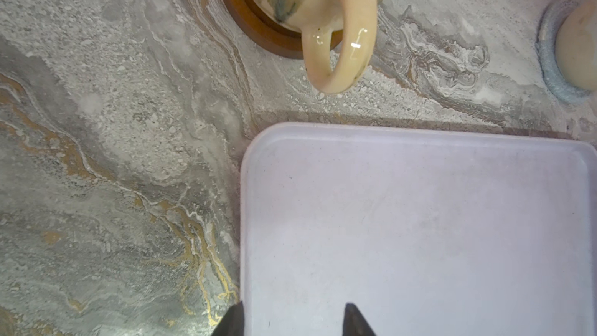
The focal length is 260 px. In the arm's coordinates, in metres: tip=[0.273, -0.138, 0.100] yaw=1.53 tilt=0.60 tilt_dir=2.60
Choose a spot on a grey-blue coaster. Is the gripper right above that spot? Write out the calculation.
Grey-blue coaster: pixel (546, 52)
Where the gripper would land: (255, 255)
Error right in the image: about 0.304 m
Error up in the image: about 0.172 m
Image right, in the arm's axes = (cos(yaw), sin(yaw)) = (cos(1.53), sin(1.53)) = (0.041, 0.999)
Image up, in the arm's axes = (-sin(yaw), cos(yaw)) = (-0.999, 0.041)
Move = error right * image right + error up * image up = 0.304 * (0.041, 0.999) + 0.172 * (-0.999, 0.041) = (-0.159, 0.311) m
Goal = tip + move = (0.273, -0.138) + (-0.159, 0.311) = (0.114, 0.173) m
Distance to move = sqrt((-0.159)^2 + 0.311^2) = 0.349 m
Lined up (within 0.02 m)? 0.349 >= 0.02, so no
